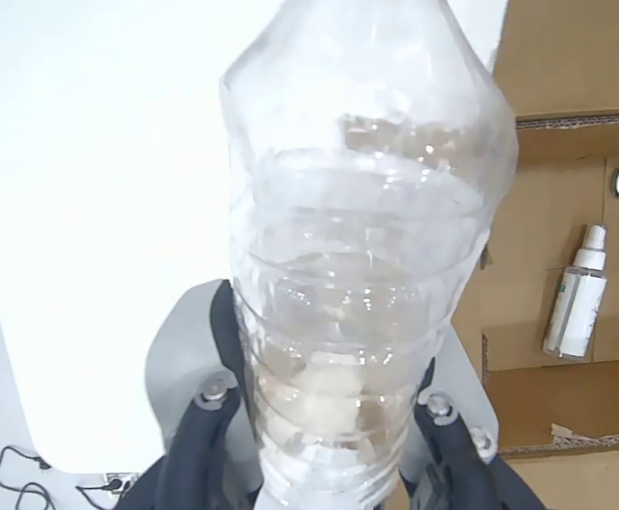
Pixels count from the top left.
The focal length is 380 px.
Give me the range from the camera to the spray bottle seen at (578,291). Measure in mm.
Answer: 332 mm
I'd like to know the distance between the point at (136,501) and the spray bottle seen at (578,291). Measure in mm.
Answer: 391 mm
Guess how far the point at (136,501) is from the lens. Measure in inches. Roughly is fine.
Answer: 3 in
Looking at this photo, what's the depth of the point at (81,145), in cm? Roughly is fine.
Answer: 42 cm
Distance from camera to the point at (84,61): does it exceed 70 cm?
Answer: No
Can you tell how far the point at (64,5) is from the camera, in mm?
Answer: 409 mm
